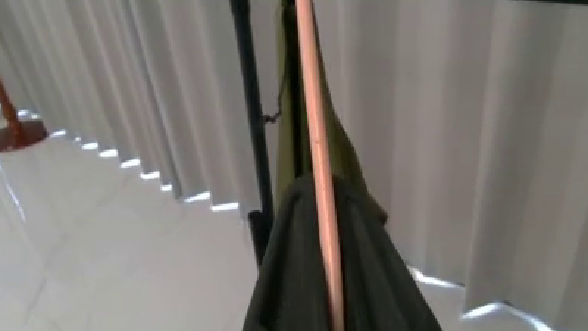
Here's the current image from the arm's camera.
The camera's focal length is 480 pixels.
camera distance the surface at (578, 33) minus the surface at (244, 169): -0.82 m.
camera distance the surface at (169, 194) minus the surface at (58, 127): -0.64 m.
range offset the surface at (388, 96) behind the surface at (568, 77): 0.33 m.
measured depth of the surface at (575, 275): 1.26 m.
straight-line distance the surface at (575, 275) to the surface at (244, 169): 1.14 m.
